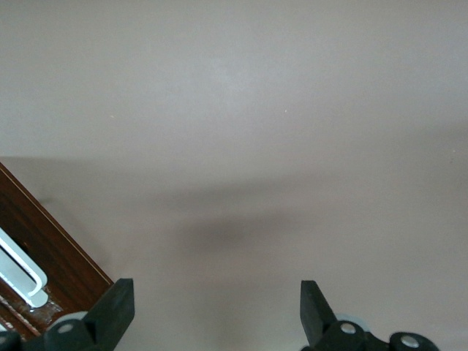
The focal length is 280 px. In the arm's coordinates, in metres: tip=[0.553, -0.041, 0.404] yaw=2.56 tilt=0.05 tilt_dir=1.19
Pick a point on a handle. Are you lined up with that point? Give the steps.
Handle: pixel (20, 271)
Spot straight below the gripper: (226, 160)
Gap right in the image ≈ -0.322 m
Gap up in the image ≈ -0.146 m
Image right, in the arm's axes = (cos(yaw), sin(yaw)) = (cos(2.56), sin(2.56)) = (-0.836, 0.549)
Image up, in the arm's axes = (-sin(yaw), cos(yaw)) = (-0.549, -0.836)
Move = gap right × image right + gap up × image up = -0.322 × (-0.836, 0.549) + (-0.146) × (-0.549, -0.836) = (0.349, -0.055) m
Goal = tip + move = (0.553, -0.041) + (0.349, -0.055) = (0.902, -0.096) m
Length of the move = √(0.349² + (-0.055)²) = 0.353 m
Lined up (within 0.02 m)? 0.353 ≥ 0.02, so no
